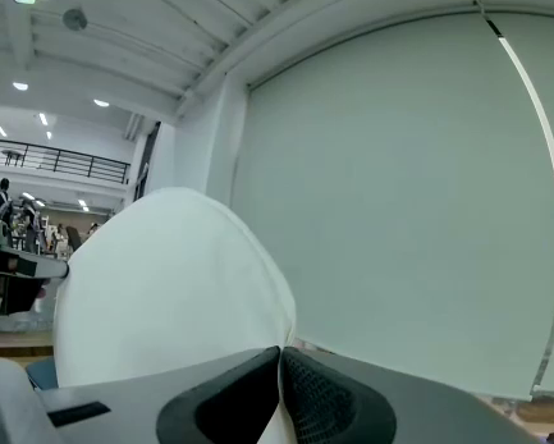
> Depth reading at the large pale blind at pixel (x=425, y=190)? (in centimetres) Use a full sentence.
From the lens, the large pale blind at pixel (x=425, y=190) is about 62.1 cm away.
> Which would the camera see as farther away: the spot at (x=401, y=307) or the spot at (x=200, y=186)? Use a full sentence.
Given the spot at (x=401, y=307) and the spot at (x=200, y=186), the farther one from the lens is the spot at (x=200, y=186).
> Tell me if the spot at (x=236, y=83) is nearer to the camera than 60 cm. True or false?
false
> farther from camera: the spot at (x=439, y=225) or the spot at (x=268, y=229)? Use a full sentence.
Of the spot at (x=439, y=225) and the spot at (x=268, y=229), the more distant from the viewpoint is the spot at (x=268, y=229).
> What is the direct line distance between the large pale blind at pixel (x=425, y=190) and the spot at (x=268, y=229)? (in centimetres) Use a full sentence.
The straight-line distance between the large pale blind at pixel (x=425, y=190) and the spot at (x=268, y=229) is 79.7 cm.
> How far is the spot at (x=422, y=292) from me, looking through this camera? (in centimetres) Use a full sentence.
The estimated depth of the spot at (x=422, y=292) from the camera is 55.2 cm.
